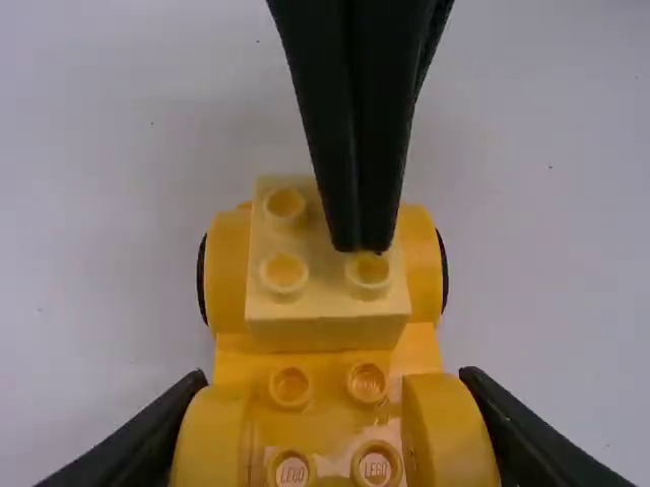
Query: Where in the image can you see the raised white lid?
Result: Raised white lid not visible
Query: Depth to the pale yellow brick, please.
Result: 8.0 cm
